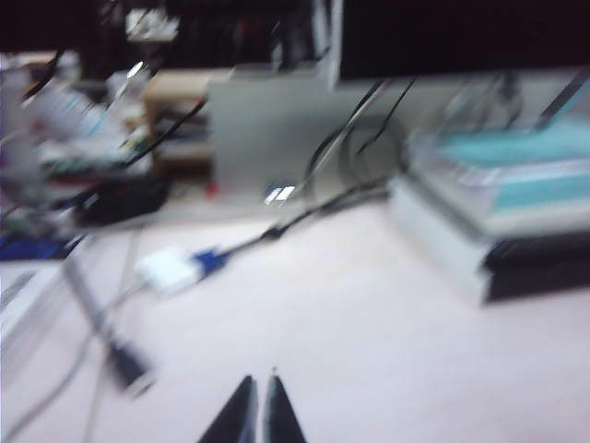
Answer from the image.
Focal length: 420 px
[request] Is the spot at pixel (135, 133) less than 60 inches from the camera?
[reply] yes
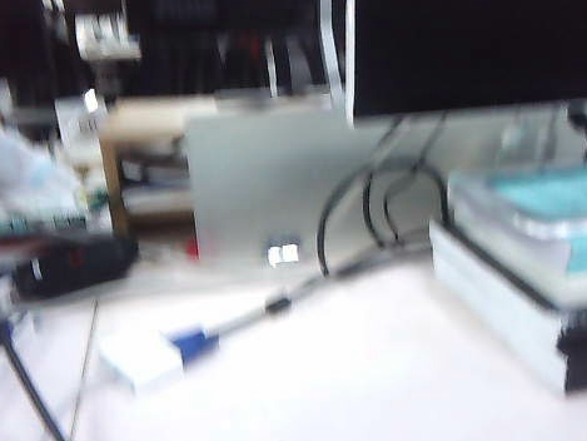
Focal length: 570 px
[request] Is the spot at pixel (505, 214) less than 30 inches from the camera?
[reply] yes
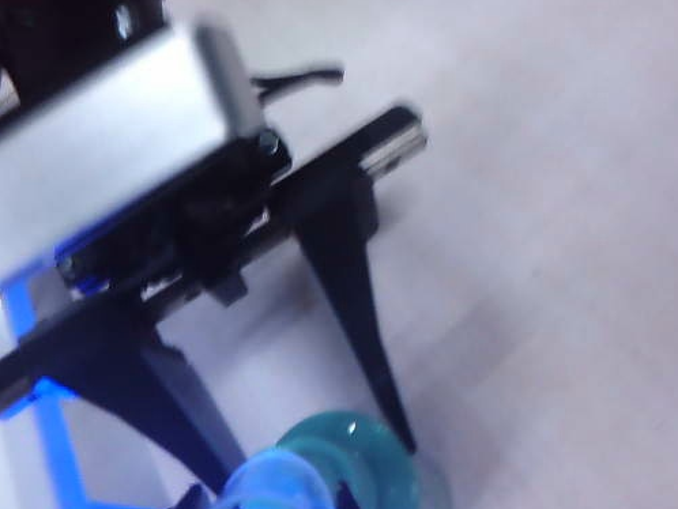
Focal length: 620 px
[request] Is the spot at pixel (196, 385) less than 4 inches from the camera?
[reply] no
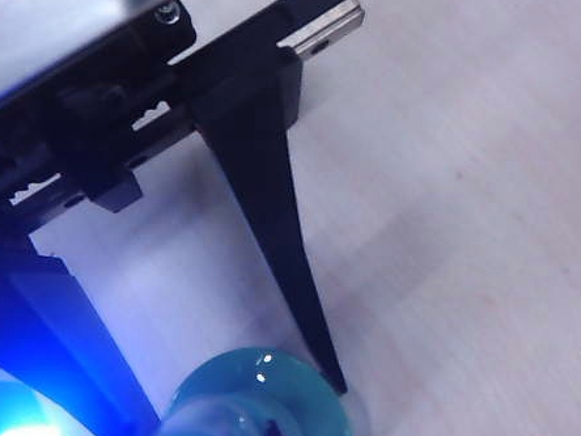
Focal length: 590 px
[request] Is the spot at pixel (554, 101) less than 10 inches from the camera?
[reply] yes
